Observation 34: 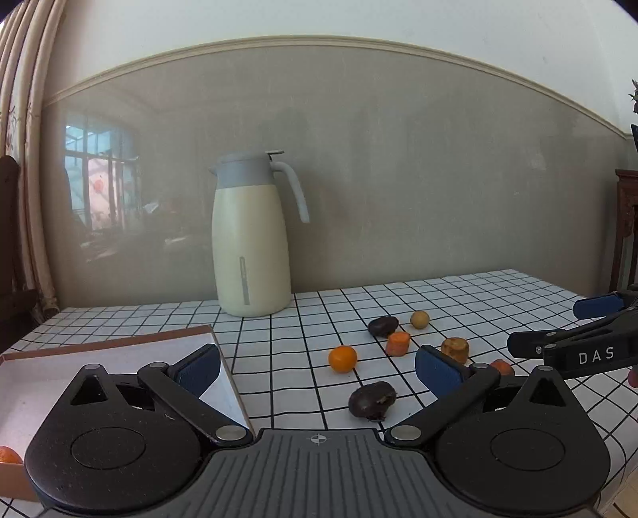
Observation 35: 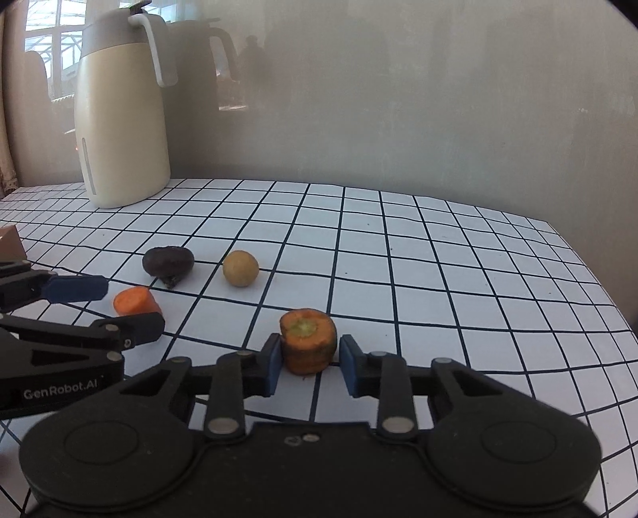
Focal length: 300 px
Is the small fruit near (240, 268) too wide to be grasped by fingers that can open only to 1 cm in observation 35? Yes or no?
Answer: Yes
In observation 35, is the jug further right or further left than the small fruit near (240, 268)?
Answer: Left
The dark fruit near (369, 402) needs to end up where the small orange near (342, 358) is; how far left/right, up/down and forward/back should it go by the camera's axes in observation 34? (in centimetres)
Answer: 1.7 cm left / 1.6 cm up / 8.1 cm forward
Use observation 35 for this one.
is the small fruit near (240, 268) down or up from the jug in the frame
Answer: Down
